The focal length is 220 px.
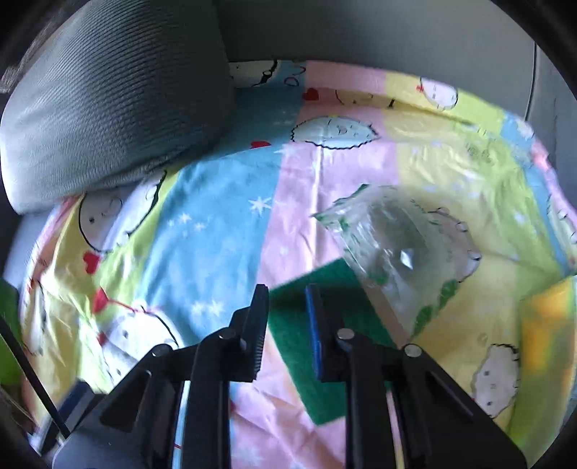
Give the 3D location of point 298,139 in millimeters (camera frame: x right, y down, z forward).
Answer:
(9, -110, 236)

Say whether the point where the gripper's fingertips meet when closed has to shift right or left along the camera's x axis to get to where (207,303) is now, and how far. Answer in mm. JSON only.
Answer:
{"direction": "left", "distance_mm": 63}

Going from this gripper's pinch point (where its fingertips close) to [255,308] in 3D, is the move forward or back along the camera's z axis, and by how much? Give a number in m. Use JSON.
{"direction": "back", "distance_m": 0.038}

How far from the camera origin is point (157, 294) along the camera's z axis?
0.159m

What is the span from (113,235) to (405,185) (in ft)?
1.097

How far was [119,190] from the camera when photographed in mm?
250

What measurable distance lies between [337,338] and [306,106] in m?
0.317

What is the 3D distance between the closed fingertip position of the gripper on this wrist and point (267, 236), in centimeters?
6.3

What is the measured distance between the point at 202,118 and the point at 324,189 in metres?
0.152

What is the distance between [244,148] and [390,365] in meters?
0.243

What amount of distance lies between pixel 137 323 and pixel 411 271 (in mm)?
208

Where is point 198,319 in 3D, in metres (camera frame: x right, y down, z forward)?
(-0.068, 0.062, 0.147)

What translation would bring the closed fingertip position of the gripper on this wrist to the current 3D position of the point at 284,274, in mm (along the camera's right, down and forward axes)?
(-5, -9, 29)

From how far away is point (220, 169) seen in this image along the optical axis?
21.3cm

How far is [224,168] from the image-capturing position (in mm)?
213

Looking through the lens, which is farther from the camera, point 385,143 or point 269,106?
point 269,106

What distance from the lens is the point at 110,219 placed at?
227 mm

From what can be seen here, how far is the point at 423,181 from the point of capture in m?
0.186

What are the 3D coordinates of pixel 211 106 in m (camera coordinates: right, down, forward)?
(-0.088, -0.144, 0.204)

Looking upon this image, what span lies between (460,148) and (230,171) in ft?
0.916

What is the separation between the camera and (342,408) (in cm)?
8.6

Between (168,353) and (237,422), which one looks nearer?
(168,353)

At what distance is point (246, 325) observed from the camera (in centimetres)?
8.0

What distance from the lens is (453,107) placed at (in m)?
0.228

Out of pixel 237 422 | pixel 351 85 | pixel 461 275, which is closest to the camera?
pixel 237 422

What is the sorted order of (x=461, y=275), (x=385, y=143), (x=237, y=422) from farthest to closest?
(x=385, y=143) → (x=461, y=275) → (x=237, y=422)
